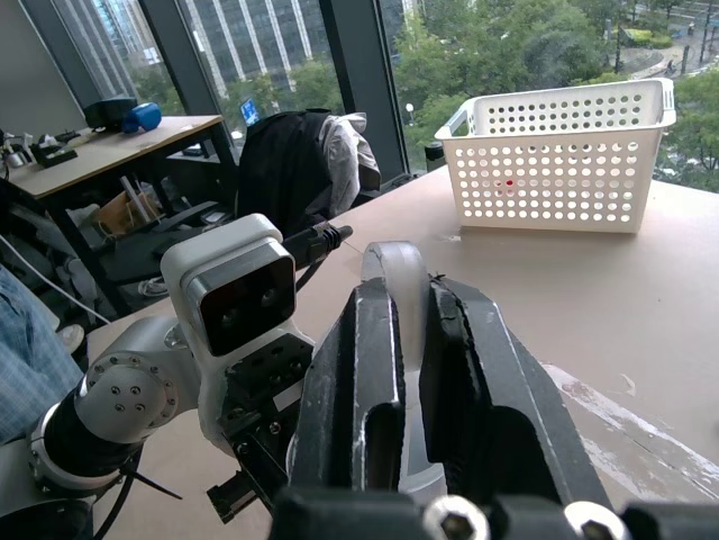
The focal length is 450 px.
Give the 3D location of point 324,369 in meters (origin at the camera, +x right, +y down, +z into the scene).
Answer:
(-0.005, 0.015, 0.068)

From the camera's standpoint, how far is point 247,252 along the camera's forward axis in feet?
0.575

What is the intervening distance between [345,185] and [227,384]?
78.8cm

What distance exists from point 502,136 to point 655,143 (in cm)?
14.8

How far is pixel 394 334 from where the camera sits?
72 mm

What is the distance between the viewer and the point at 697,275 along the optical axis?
1.336 ft

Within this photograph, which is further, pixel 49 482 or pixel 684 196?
pixel 684 196

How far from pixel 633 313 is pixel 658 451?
0.135 meters

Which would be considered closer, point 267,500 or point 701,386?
point 267,500

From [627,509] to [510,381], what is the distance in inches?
0.79

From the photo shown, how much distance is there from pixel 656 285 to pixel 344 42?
0.871 metres

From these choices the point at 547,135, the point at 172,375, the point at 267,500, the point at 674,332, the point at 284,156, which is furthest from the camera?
the point at 284,156

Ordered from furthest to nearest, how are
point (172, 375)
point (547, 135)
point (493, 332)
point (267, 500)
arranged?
point (547, 135)
point (172, 375)
point (267, 500)
point (493, 332)

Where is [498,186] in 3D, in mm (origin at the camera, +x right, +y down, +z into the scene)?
(170, -103, 541)

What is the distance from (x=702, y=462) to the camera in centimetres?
28.1

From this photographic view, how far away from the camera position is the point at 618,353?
36.3 cm

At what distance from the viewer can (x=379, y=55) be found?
41.80 inches

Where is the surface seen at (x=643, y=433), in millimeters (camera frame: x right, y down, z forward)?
(195, 110, 306)

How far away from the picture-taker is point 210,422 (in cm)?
19.6

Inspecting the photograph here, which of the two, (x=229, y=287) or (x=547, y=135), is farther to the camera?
(x=547, y=135)

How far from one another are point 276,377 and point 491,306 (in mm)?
125

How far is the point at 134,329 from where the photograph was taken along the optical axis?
0.264 metres

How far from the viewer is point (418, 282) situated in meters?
0.093
